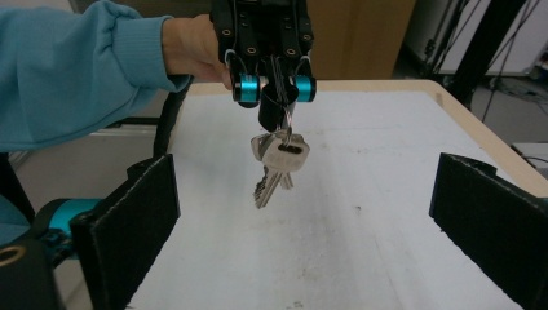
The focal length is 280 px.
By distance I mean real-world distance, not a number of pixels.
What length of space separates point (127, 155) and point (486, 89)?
265.6 cm

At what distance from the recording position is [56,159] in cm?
156.0

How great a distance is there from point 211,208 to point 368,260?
0.641 ft

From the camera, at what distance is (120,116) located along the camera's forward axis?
32.8 cm

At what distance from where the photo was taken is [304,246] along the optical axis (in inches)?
12.49

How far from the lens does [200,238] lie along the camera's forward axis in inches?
12.70

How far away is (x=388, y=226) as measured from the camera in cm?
33.9

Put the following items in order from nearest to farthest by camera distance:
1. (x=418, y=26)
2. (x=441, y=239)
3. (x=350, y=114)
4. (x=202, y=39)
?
(x=202, y=39), (x=441, y=239), (x=350, y=114), (x=418, y=26)

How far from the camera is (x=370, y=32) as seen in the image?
184.7 centimetres

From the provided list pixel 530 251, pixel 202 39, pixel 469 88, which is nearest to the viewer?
pixel 530 251

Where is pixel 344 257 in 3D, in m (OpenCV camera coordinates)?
(0.078, 0.113, 0.307)

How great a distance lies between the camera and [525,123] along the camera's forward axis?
1878mm

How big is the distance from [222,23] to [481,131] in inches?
21.71

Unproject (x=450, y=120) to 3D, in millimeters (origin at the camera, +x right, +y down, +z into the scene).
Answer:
(329, -63, 520)

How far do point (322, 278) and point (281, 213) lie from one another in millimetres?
92

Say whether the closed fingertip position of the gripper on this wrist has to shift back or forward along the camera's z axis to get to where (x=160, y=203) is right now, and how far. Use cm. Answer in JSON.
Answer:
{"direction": "back", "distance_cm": 3.1}

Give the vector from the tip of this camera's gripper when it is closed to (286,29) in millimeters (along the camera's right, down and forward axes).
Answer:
(0, -96, 86)

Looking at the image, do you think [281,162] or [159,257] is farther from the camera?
[159,257]

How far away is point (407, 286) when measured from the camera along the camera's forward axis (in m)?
0.285

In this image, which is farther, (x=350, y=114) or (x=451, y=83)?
(x=451, y=83)

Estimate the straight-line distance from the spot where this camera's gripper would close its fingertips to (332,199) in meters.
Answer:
0.272

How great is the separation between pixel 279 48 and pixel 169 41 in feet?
0.443

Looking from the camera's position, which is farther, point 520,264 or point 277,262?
point 277,262

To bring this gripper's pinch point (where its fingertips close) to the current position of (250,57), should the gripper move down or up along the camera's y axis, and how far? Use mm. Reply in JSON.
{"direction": "up", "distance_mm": 69}

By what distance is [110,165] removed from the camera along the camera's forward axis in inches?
60.30

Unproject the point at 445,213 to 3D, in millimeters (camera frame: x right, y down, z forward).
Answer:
(53, 18, 86)

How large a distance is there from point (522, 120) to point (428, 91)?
182.5 cm
